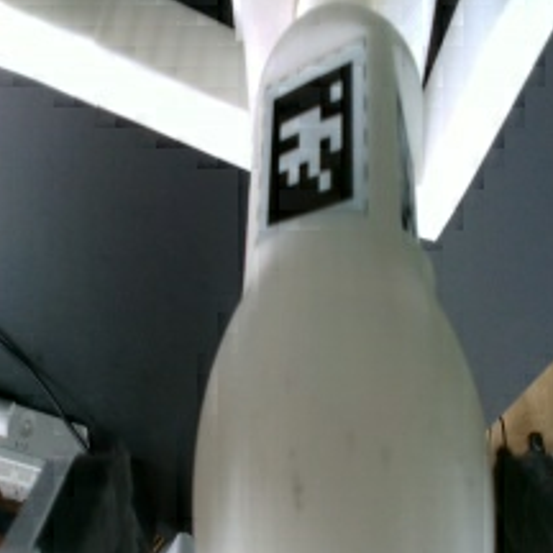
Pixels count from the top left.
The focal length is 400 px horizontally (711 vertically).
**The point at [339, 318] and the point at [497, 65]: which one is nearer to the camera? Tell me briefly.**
That's the point at [339, 318].

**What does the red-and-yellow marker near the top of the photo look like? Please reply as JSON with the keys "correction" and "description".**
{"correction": "The marker is black and white, not red and yellow.", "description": "A square tag with a blocky, pixel-like pattern."}

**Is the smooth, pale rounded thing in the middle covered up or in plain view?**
In plain view

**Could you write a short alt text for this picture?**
A smooth, pale robot part bearing a square patterned tag fills the middle of the view, with white beams behind it and dark grey surroundings.

